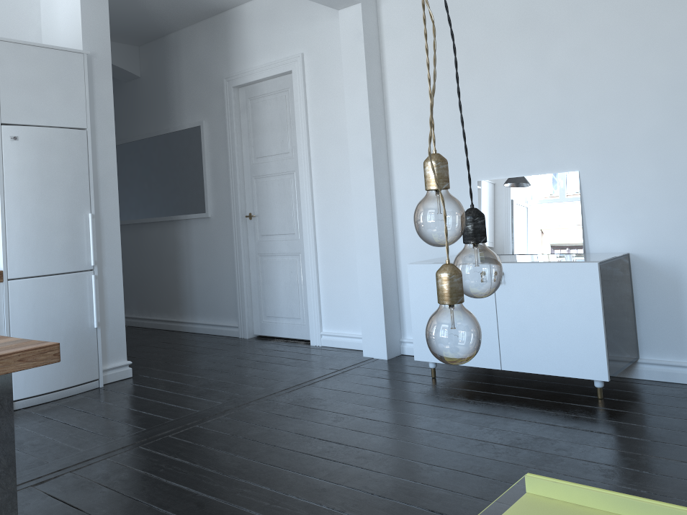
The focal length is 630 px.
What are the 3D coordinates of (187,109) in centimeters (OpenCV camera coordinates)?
(-159, -150, 634)

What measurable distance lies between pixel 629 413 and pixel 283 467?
1.71 meters

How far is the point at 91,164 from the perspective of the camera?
4.45 metres

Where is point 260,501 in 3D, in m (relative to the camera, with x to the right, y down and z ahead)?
(-0.32, 0.93, 2.55)

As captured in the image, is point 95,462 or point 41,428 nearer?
point 95,462

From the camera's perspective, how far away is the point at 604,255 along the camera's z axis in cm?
550

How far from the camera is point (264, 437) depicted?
327cm

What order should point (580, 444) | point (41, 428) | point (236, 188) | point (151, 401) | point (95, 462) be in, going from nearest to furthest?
point (580, 444) < point (95, 462) < point (41, 428) < point (151, 401) < point (236, 188)

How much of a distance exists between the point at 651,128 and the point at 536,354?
4.77 ft

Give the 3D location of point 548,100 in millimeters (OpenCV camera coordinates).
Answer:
(1305, -996, 3945)

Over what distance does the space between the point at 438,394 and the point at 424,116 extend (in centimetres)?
196

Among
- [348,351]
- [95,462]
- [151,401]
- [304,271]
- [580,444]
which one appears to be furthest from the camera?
[304,271]

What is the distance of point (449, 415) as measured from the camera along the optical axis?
341 cm

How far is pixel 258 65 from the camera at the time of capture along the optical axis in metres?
5.61

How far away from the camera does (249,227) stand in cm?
596

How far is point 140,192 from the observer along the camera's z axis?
6.96 meters

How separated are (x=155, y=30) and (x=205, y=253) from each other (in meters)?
2.35

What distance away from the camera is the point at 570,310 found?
3.44 m

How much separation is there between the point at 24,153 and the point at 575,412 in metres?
3.63

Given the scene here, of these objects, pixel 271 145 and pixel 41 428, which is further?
pixel 271 145

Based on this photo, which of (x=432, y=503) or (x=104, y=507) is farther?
(x=104, y=507)

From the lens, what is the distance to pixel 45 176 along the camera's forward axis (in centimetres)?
419

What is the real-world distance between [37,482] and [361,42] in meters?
3.41
